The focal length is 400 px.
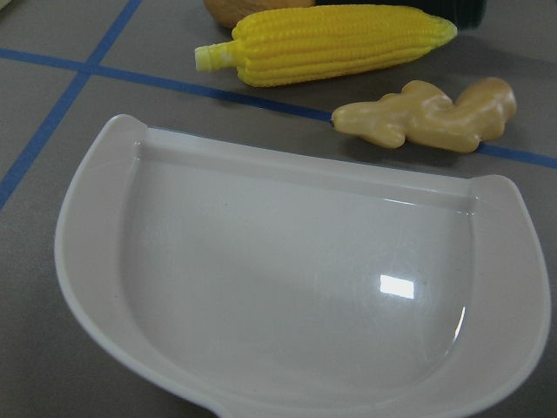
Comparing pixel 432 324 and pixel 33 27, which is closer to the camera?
pixel 432 324

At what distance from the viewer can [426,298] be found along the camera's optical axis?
22.0 cm

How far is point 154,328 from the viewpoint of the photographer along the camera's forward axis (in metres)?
0.199

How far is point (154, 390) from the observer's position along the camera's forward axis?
0.185 metres

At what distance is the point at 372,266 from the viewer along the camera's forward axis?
227mm

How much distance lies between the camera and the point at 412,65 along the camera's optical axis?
1.087ft

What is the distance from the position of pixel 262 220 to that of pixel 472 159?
15.6 centimetres

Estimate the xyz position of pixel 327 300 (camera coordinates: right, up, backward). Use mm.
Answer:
(26, -47, -214)

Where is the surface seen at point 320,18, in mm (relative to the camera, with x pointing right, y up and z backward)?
(28, 131, -276)

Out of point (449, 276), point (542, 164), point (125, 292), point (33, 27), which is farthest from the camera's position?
point (33, 27)

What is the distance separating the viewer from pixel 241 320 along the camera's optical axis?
8.06 inches

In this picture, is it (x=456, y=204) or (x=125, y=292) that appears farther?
(x=456, y=204)

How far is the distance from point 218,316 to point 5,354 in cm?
9.9

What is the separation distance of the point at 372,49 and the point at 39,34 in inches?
10.05

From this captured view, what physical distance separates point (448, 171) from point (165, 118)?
7.67 inches

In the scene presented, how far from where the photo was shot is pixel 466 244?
9.49 inches

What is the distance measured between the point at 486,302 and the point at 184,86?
0.788ft

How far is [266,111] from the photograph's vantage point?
0.288 metres

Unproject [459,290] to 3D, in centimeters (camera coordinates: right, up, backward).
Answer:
(10.0, -4.4, -22.4)

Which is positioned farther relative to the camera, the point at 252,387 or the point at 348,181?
the point at 348,181

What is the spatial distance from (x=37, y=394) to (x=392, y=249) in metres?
0.192

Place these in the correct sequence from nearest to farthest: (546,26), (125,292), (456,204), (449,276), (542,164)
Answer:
(125,292) < (449,276) < (456,204) < (542,164) < (546,26)

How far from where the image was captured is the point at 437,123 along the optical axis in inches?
10.34
